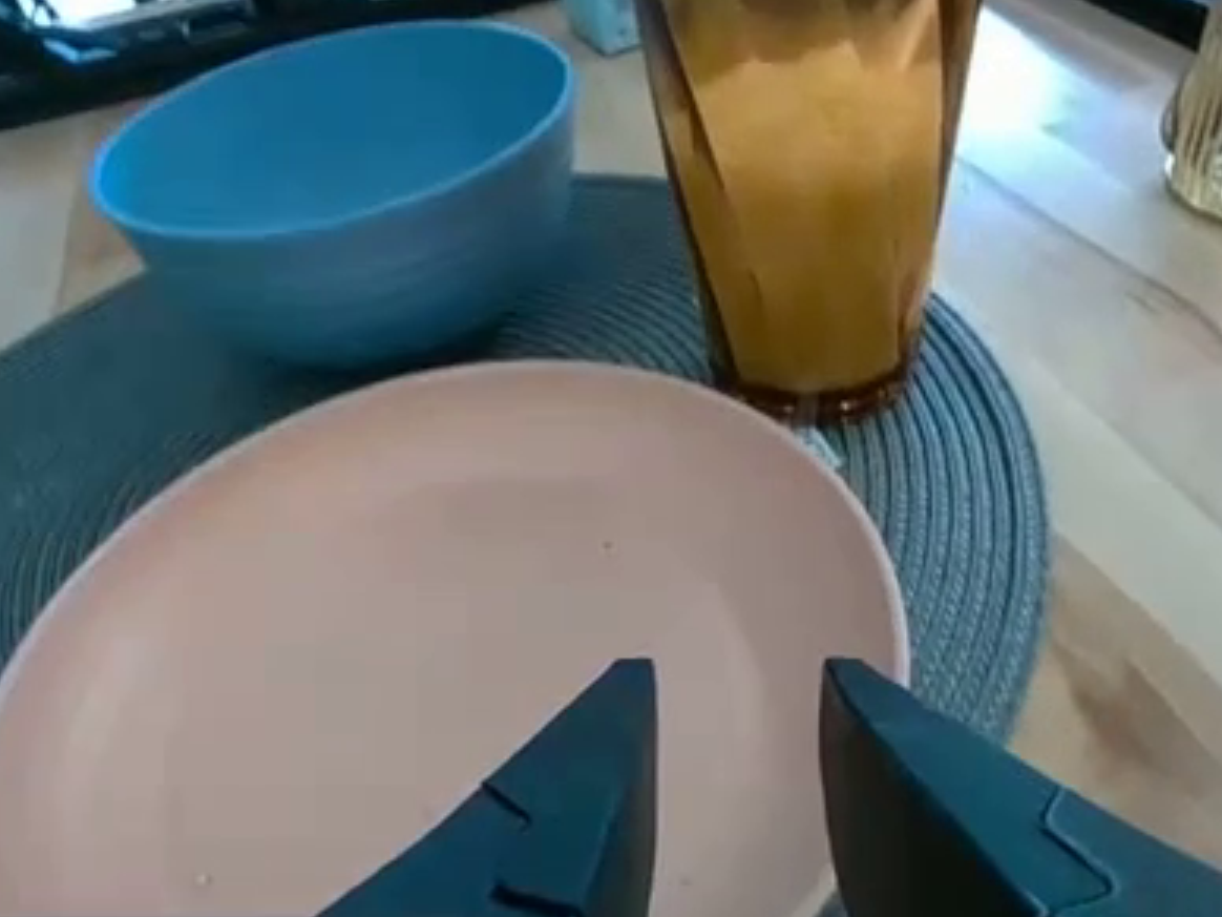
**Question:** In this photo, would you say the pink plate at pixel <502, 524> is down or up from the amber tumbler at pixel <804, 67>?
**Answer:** down

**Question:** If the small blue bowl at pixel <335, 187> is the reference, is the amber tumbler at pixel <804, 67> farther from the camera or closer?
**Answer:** closer

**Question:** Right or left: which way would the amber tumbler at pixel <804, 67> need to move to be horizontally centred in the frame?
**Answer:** left

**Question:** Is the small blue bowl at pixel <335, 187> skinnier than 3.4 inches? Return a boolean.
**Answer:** False

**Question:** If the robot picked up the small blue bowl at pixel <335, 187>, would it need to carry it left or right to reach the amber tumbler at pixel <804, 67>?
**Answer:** right

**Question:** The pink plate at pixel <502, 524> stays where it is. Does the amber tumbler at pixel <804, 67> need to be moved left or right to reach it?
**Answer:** left

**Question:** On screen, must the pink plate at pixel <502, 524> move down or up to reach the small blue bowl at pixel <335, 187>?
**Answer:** up

